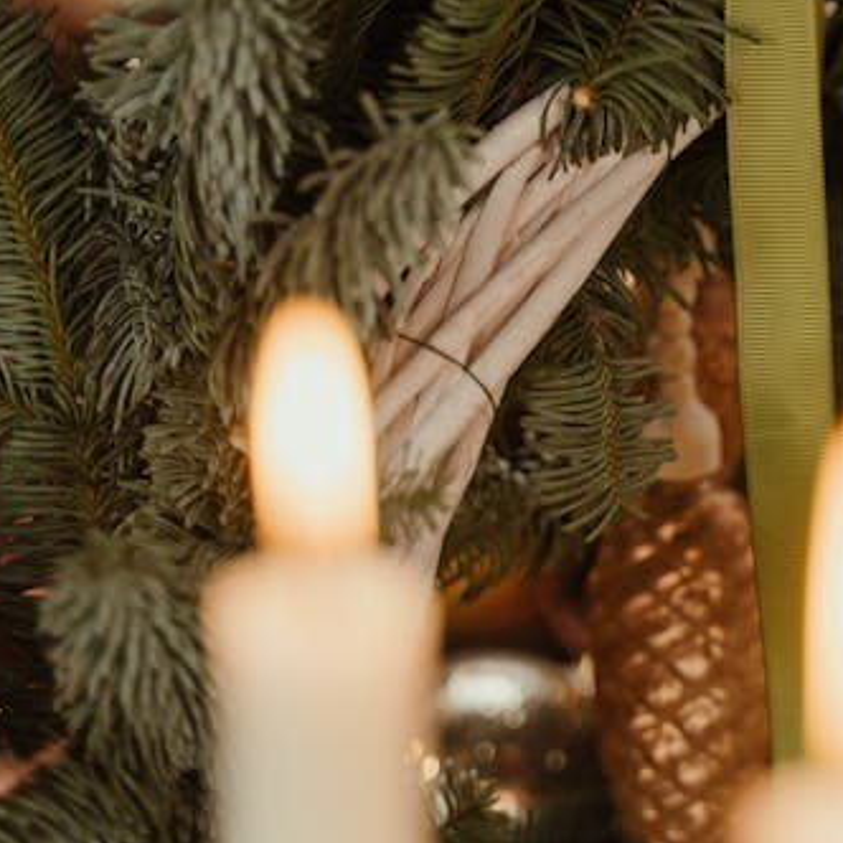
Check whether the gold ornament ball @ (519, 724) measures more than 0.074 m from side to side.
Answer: No.
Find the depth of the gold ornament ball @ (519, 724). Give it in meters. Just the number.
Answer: 0.895
